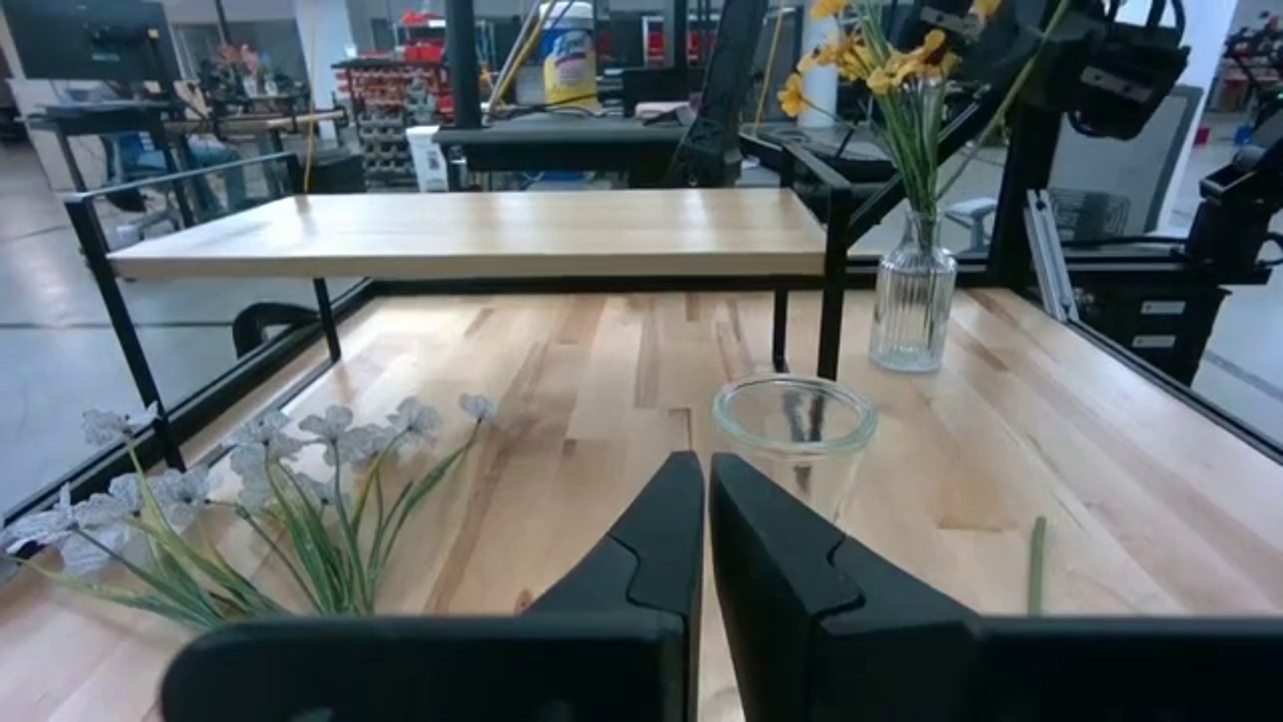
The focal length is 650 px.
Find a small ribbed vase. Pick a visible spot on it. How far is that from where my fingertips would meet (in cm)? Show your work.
Where the fingertips would meet: pixel (707, 481), depth: about 11.0 cm
Small ribbed vase: pixel (913, 301), depth: about 52.1 cm
Ahead = object depth - fingertip depth = 52.1 - 11.0 = 41.1 cm
Right of the fingertips: about 20.4 cm
Down from the fingertips: about -7.2 cm
Straight-line distance = sqrt(ahead^2 + right^2 + down^2) = sqrt(41.1^2 + 20.4^2 + (-7.2)^2) = 46.4 cm
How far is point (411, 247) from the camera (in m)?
0.482
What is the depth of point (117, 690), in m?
0.292
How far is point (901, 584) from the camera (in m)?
0.063
